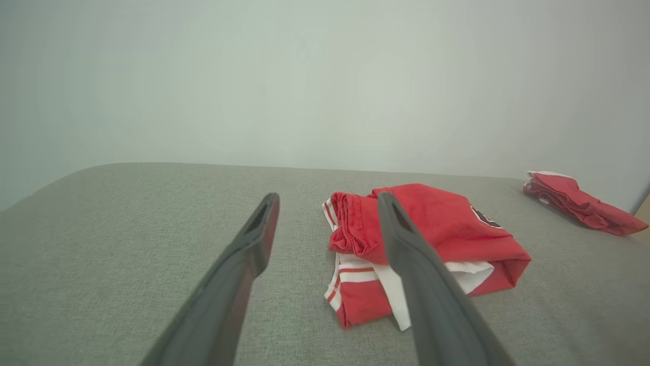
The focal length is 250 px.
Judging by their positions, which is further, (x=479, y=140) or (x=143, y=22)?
(x=479, y=140)

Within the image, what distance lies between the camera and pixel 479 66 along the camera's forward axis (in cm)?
64.2

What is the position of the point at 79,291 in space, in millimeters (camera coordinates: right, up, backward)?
(-230, -92, -215)

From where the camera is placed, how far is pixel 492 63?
643 millimetres

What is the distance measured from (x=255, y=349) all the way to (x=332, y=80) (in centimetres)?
58.9

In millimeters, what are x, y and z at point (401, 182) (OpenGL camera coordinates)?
(151, 21, -493)

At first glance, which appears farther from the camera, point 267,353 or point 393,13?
point 393,13

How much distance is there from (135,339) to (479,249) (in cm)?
33.1

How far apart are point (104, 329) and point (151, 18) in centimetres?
61.5

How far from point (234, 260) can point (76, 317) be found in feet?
0.784

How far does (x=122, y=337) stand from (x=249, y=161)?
52.7 centimetres

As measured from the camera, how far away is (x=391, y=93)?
2.112 feet

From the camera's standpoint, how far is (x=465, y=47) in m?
0.617

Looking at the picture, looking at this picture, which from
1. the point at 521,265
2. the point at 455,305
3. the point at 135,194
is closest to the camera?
the point at 455,305

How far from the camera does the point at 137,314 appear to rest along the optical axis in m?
0.205

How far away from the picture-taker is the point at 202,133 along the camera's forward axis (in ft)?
2.047

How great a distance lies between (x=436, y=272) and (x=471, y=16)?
2.521ft

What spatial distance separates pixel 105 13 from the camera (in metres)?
0.487

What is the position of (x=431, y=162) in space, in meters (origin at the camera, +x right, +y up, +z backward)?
(0.323, 0.095, -0.750)

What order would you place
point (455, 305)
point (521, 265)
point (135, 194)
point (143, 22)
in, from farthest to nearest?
point (143, 22) > point (135, 194) > point (521, 265) > point (455, 305)

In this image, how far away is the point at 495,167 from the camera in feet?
2.594

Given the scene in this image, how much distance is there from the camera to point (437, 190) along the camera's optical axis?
0.305 metres
